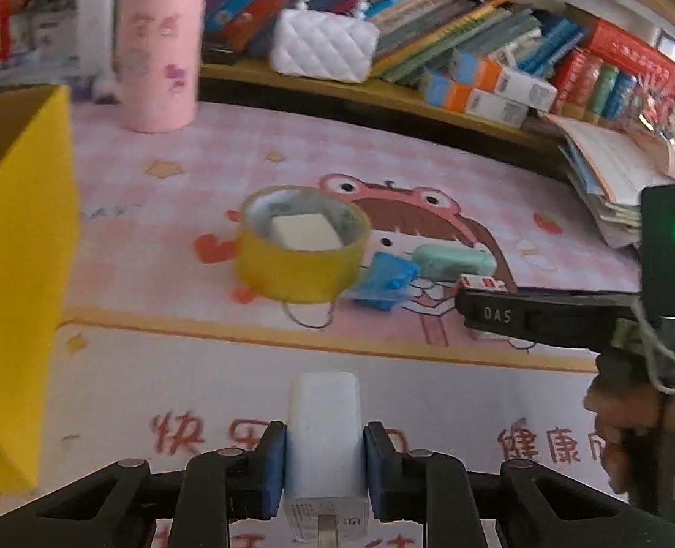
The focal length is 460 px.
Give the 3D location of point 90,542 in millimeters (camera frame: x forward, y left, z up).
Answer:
(56, 40, -42)

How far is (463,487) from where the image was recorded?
8.0 cm

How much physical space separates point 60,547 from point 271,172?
15.45 inches

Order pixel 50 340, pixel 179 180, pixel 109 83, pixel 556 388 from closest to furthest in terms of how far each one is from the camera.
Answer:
pixel 50 340
pixel 556 388
pixel 179 180
pixel 109 83

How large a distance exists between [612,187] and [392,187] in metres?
0.231

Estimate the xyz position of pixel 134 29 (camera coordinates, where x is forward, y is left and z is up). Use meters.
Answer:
(0.367, 0.193, 0.243)

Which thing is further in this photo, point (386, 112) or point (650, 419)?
point (386, 112)

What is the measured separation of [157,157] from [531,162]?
0.491 metres

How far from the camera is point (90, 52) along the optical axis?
47.6cm

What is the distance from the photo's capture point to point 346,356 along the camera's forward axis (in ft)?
0.899

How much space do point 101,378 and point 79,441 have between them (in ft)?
0.134

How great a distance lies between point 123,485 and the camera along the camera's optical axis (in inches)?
3.02

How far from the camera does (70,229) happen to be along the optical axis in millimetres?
276

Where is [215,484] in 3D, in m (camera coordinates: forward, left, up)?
(0.080, 0.024, -0.041)

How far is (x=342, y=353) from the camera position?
0.276 metres

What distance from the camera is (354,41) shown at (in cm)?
51.4

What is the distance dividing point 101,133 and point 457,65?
440mm

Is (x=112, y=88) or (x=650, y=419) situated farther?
(x=112, y=88)

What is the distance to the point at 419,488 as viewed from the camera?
0.289 feet

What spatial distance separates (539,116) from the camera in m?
0.548

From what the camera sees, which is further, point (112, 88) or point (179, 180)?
point (112, 88)

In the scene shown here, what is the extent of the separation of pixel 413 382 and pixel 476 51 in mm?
497

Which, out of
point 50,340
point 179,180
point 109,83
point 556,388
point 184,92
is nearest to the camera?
point 50,340
